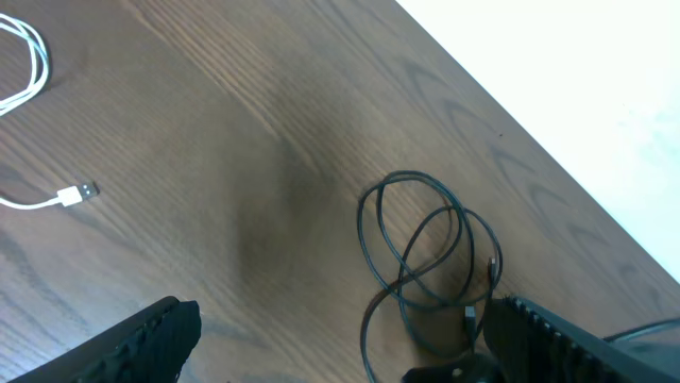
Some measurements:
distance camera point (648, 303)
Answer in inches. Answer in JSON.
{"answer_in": 24.1}

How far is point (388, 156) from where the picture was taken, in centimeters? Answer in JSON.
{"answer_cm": 46.3}

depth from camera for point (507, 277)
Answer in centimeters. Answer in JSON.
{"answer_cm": 49.0}

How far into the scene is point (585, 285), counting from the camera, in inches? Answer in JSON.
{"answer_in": 21.8}

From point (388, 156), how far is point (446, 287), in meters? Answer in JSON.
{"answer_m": 0.185}

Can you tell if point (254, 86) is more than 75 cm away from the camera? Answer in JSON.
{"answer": false}

